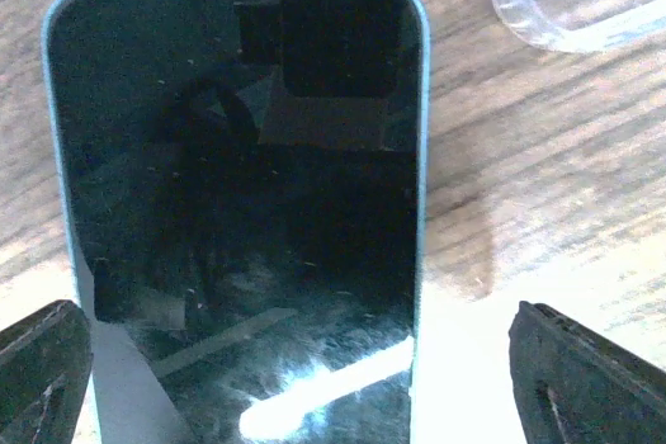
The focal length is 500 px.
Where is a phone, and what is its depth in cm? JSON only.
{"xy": [239, 117], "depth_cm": 9.5}
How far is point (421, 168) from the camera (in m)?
0.096
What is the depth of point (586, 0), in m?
0.091
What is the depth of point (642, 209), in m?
0.101
